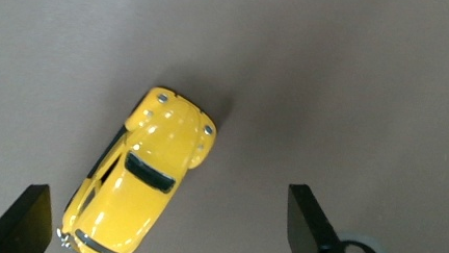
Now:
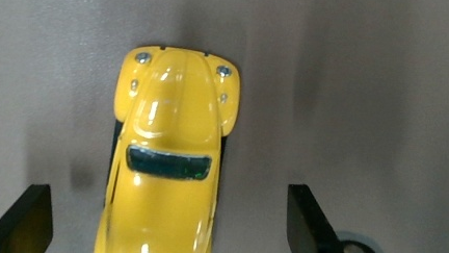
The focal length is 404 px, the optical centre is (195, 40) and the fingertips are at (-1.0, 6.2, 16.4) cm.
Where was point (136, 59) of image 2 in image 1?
[157, 98]
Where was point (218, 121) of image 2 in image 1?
[191, 158]
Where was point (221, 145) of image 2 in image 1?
[185, 174]
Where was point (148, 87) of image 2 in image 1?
[157, 120]
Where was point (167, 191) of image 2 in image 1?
[141, 190]
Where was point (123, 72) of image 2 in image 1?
[144, 101]
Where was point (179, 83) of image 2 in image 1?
[178, 125]
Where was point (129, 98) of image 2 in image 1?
[141, 120]
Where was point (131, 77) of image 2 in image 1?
[149, 107]
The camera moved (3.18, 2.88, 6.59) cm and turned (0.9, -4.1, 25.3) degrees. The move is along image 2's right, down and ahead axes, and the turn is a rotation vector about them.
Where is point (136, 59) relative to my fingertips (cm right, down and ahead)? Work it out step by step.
In image 1: (157, 98)
Lens distortion: small
Without the rotation = (157, 98) rotated by (-0.9, 4.1, -25.3) degrees = (215, 109)
Shift in x = 215 − 136 = 79 px
Pixels from centre = 215 − 195 = 20 px
Depth = (focal length × move right − pixels from centre × move ahead) ÷ shift = (404 × 3.18 − 20 × 6.59) ÷ 79 = (1284.72 − 131.8) ÷ 79 = 1152.92 ÷ 79 = 14.6 cm
Right of the camera = (x − centre x) × depth ÷ focal length = (136 − 195) × 14.6 ÷ 404 = -2.1 cm
Down from the camera = (y − centre y) × depth ÷ focal length = (59 − 40) × 14.6 ÷ 404 = 0.7 cm
Offset = (right, down, depth) − fingertips = (-2.1, 0.7, 14.6) − (-1.0, 6.2, 16.4) = (-1.1, -5.5, -1.8) cm
Between the fingers? no
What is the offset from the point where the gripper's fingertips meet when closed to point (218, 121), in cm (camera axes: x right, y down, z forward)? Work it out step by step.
In image 1: (191, 158)
Lens distortion: small
Without the rotation = (191, 158) rotated by (-0.9, 4.1, -25.3) degrees = (272, 149)
Shift in x = 272 − 218 = 54 px
Pixels from centre = 272 − 195 = 77 px
Depth = (focal length × move right − pixels from centre × move ahead) ÷ shift = (404 × 3.18 − 77 × 6.59) ÷ 54 = (1284.72 − 507.43) ÷ 54 = 777.29 ÷ 54 = 14.4 cm
Right of the camera = (x − centre x) × depth ÷ focal length = (218 − 195) × 14.4 ÷ 404 = 0.8 cm
Down from the camera = (y − centre y) × depth ÷ focal length = (121 − 40) × 14.4 ÷ 404 = 2.9 cm
Offset = (right, down, depth) − fingertips = (0.8, 2.9, 14.4) − (-1.0, 6.2, 16.4) = (1.8, -3.3, -2.0) cm
Between the fingers? no
